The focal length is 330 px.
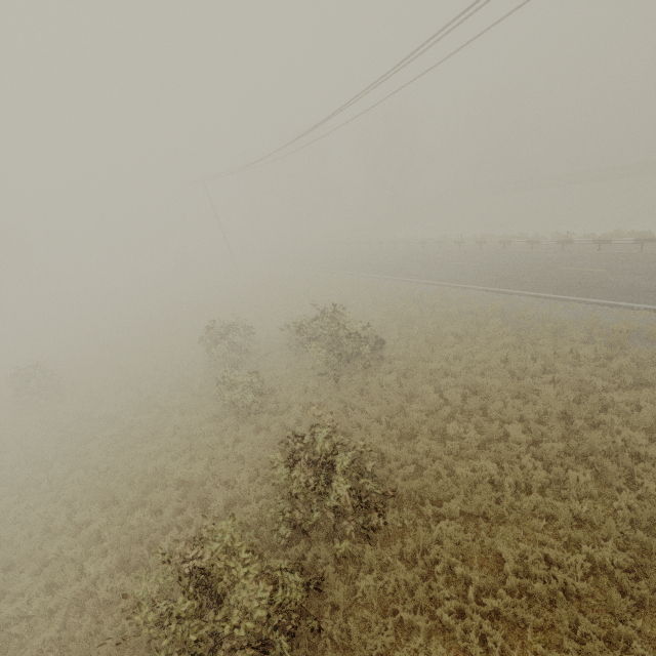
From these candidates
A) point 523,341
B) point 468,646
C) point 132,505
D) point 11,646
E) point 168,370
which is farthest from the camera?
point 168,370

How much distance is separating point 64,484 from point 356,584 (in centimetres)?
1246

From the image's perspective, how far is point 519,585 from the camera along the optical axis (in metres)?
6.70

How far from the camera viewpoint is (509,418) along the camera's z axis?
10.5 meters

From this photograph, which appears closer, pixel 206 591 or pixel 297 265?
pixel 206 591

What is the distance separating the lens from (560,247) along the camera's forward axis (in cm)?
2331

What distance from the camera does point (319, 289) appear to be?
27.8 m

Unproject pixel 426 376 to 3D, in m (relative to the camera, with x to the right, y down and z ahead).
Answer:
(4.09, 2.01, 13.56)

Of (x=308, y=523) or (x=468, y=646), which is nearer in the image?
(x=468, y=646)

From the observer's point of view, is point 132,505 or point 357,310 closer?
point 132,505

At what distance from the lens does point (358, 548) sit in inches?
300

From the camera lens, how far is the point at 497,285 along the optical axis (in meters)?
19.6

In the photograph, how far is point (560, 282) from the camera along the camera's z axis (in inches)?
699

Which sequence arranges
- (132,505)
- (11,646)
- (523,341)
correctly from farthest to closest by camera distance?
(523,341)
(132,505)
(11,646)

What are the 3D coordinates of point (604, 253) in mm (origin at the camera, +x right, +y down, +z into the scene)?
(16765, -4510, 19906)

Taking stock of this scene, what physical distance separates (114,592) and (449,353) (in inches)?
543

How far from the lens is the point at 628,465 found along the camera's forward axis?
322 inches

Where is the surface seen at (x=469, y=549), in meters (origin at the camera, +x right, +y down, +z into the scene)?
(3.24, 5.07, 7.49)

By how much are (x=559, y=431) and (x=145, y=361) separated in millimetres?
23953

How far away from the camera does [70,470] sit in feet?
45.2
